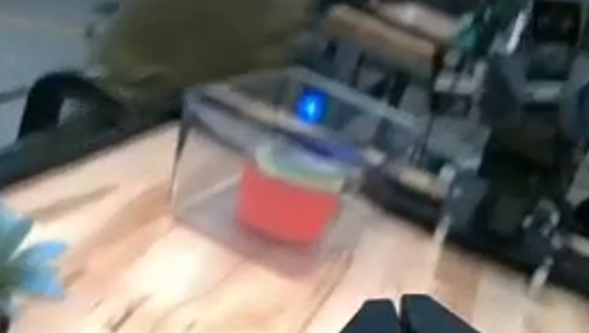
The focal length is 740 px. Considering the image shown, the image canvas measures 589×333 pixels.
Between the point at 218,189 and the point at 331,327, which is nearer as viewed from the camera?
the point at 331,327

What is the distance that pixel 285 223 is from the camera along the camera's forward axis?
604 millimetres

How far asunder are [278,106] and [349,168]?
0.571 ft

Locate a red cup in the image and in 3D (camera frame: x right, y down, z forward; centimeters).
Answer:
[285, 198], at (-0.7, 2.6, 59.5)

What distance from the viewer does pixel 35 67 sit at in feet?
11.19

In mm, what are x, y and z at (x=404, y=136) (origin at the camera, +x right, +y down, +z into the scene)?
(109, -29, 735)

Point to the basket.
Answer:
(207, 145)

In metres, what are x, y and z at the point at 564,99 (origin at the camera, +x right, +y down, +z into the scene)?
(0.196, -0.048, 0.533)

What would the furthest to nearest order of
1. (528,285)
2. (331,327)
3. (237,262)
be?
(528,285) → (237,262) → (331,327)

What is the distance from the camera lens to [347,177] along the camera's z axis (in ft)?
1.94

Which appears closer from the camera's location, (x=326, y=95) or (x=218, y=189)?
(x=218, y=189)

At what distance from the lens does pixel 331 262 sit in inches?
24.86

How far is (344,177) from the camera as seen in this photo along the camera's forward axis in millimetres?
588

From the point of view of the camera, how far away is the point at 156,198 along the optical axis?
63.5cm

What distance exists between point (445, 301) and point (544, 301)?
0.433ft

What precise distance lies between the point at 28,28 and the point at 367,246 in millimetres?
3594

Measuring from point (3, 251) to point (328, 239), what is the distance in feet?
1.07

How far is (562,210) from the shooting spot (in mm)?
765

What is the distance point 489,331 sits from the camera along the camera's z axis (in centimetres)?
60.7
